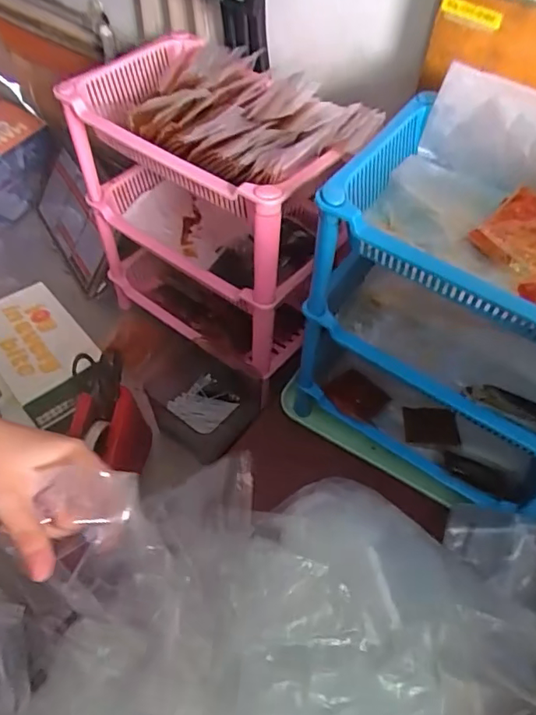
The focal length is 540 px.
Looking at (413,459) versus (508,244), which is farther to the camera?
(413,459)

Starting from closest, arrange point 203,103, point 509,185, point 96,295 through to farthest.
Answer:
point 509,185
point 203,103
point 96,295

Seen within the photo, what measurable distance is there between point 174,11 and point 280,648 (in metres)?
0.790

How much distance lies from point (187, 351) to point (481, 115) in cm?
47.7

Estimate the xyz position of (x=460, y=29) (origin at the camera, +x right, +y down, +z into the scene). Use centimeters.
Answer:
(17.5, -29.7, 48.5)

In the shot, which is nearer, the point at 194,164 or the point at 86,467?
the point at 86,467

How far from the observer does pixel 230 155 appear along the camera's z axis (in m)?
0.505

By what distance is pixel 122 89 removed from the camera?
0.628 metres

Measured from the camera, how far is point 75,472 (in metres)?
0.331

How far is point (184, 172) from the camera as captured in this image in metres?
0.525

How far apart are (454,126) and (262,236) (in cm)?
20.0

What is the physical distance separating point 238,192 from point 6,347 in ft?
1.227

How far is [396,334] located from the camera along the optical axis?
1.948 feet

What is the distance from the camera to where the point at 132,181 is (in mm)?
709

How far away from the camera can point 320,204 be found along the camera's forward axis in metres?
0.423

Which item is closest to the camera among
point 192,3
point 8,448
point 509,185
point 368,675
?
point 8,448

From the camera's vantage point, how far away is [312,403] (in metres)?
0.693

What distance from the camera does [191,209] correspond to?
774mm

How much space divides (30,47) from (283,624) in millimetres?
1051

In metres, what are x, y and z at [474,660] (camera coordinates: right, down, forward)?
(0.177, 0.259, 0.459)

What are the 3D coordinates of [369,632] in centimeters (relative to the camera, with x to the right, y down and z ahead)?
(8.5, 23.0, 44.7)

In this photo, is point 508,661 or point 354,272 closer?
point 508,661

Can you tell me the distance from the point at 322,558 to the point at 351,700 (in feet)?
0.371
